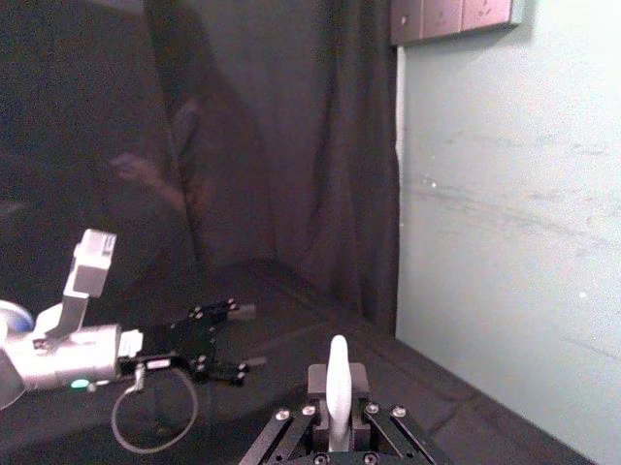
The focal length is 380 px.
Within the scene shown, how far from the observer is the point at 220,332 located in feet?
2.065

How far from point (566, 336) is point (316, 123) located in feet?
2.067

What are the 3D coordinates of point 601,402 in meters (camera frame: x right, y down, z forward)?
(0.506, 0.295, 0.659)

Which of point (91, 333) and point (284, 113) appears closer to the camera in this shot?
point (91, 333)

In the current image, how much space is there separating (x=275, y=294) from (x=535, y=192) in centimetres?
50.1

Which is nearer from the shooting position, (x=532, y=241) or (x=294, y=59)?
(x=532, y=241)

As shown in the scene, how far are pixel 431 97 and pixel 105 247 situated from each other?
68.9 cm

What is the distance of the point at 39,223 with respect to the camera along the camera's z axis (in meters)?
0.687

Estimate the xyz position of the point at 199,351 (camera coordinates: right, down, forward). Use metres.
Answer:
(-0.118, 0.126, 0.406)

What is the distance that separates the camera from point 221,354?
578mm

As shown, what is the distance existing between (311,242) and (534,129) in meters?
0.516

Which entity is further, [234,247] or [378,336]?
[234,247]

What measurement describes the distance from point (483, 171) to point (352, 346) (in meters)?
0.418

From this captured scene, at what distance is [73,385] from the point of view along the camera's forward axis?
14.59 inches

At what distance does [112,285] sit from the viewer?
0.763 m

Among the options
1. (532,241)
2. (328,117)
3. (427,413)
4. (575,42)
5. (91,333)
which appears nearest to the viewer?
(91,333)

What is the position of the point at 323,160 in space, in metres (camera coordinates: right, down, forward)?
(0.031, -0.166, 0.871)

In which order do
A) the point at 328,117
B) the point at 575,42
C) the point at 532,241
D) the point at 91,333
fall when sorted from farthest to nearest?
the point at 328,117 > the point at 532,241 > the point at 575,42 > the point at 91,333

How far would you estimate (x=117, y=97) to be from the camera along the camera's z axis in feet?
2.206

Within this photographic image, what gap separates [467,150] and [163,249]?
2.112 feet

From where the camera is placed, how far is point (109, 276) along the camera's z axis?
758 millimetres

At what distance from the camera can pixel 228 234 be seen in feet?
2.760

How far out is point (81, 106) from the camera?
0.654 m
